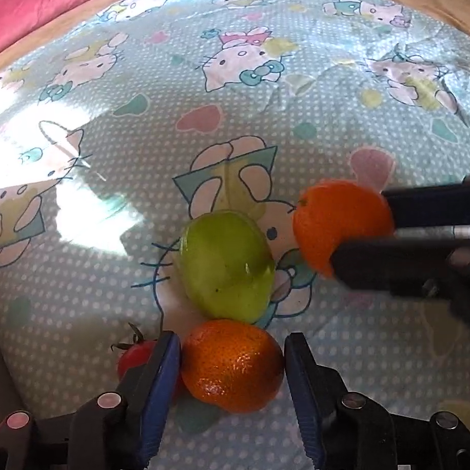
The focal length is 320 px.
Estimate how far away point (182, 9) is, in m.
0.32
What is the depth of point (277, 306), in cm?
14.6
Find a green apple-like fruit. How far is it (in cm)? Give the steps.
Pixel: (226, 260)
Opposite edges: (178, 258), (274, 271)
Size in the image = sqrt((274 - 178)^2 + (271 - 258)^2) = 97 px
Actual size ≈ 4.1 cm
Depth = focal length * actual size / size in the image = 320 * 4.1 / 97 = 13.5 cm
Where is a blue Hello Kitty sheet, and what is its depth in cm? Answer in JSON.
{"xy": [183, 102], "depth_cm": 21.5}
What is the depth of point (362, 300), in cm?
14.1
